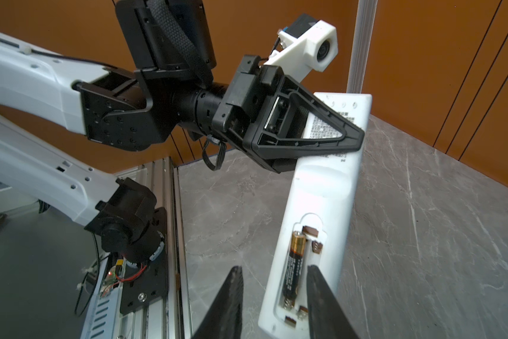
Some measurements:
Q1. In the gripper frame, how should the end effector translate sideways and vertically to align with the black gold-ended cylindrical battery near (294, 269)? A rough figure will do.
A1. Right by 12 millimeters, then down by 38 millimeters.

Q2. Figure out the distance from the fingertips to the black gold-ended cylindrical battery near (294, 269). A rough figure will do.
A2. 51 millimeters.

